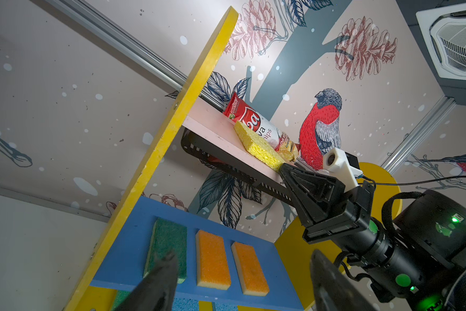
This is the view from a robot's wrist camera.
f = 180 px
In a mirror-image copy of the picture, is the yellow sponge @ (x=255, y=143) farther left than the green sponge @ (x=168, y=239)?
A) yes B) no
A
From the camera's view, which side of the green sponge @ (x=168, y=239) should you push, left or right, to slide it toward the yellow sponge @ (x=255, y=143)?
A) left B) right
A
